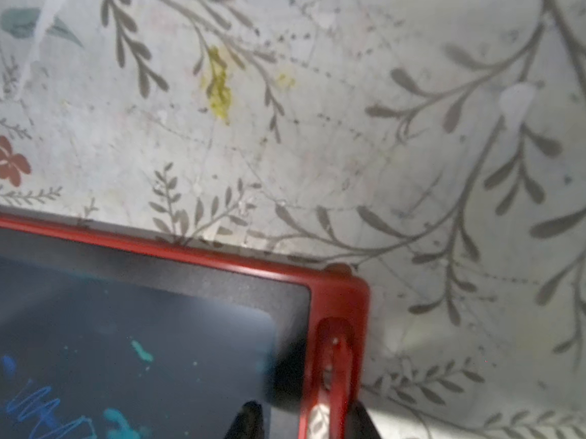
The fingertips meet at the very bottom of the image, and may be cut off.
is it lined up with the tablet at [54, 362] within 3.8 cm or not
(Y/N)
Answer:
N
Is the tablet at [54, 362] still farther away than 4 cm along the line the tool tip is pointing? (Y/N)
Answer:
N
